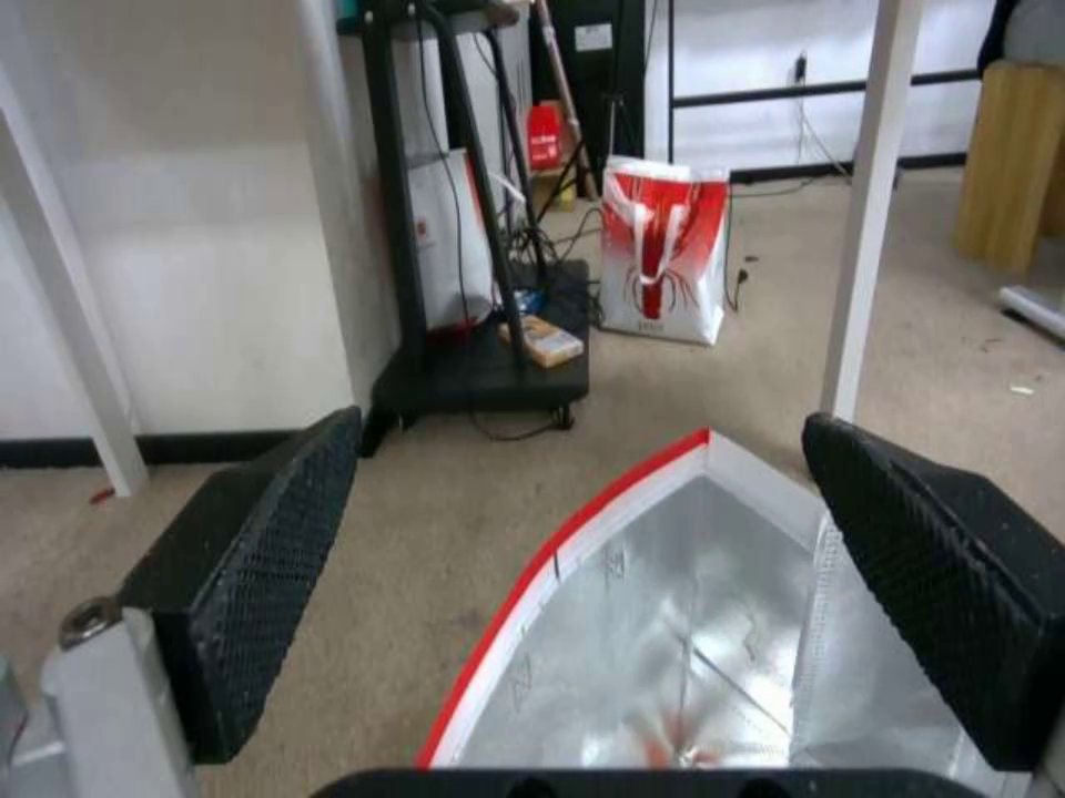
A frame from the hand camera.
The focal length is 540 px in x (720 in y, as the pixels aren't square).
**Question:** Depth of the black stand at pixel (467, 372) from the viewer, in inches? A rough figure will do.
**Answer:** 40 inches.

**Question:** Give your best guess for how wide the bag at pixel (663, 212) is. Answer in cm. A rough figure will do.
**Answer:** 27 centimetres.

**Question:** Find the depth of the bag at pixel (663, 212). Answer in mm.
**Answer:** 1162 millimetres.

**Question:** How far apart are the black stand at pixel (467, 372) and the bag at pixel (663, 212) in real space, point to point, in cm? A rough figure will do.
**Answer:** 51 centimetres.

